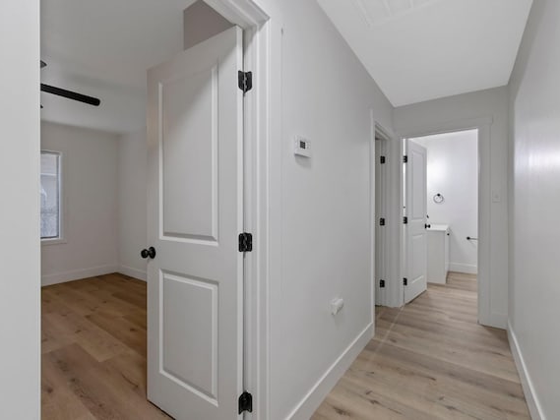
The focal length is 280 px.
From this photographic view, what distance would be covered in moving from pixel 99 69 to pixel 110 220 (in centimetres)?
294

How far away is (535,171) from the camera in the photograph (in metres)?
1.52

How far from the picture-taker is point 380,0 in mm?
1602

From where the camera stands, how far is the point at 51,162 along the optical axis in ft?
14.0

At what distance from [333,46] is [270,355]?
188cm

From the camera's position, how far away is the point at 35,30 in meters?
0.60

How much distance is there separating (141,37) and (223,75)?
1.39 m

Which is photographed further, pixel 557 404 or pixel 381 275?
pixel 381 275

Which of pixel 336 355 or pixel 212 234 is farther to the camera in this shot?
pixel 336 355

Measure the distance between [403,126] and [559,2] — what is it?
6.80 ft

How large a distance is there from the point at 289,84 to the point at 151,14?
1238mm

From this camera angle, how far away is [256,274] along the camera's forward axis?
1.25 meters

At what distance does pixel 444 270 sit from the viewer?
13.5 ft

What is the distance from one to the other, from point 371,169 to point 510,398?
72.0 inches

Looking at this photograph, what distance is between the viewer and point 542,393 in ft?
4.47

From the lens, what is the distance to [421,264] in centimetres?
367

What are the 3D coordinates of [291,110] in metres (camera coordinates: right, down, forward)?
(0.06, -0.51, 1.43)

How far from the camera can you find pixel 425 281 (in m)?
3.78

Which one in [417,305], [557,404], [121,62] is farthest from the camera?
[417,305]

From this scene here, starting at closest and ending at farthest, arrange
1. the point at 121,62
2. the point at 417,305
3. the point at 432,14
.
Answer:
1. the point at 432,14
2. the point at 121,62
3. the point at 417,305

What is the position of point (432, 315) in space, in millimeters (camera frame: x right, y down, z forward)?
(1654, 1139, 2969)

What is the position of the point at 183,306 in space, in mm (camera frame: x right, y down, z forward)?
(-507, 509, 1484)

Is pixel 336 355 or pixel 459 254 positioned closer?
pixel 336 355
